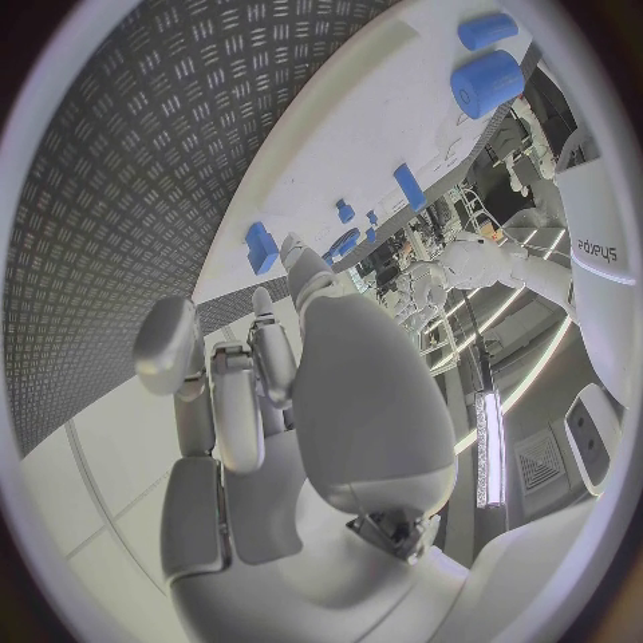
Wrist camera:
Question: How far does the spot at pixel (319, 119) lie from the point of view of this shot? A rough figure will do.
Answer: Depth: 6 centimetres.

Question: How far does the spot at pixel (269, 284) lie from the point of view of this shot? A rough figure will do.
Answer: Depth: 28 centimetres.

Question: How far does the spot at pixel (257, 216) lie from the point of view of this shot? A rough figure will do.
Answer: Depth: 11 centimetres.

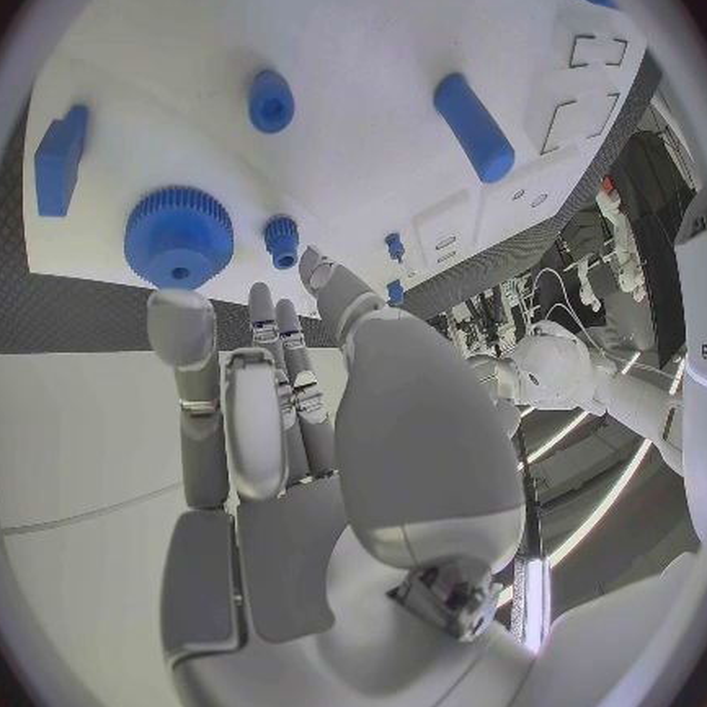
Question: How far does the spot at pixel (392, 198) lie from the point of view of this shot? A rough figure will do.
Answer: Depth: 14 centimetres.

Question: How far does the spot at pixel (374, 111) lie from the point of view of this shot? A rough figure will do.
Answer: Depth: 7 centimetres.

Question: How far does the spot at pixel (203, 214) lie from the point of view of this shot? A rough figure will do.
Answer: Depth: 8 centimetres.

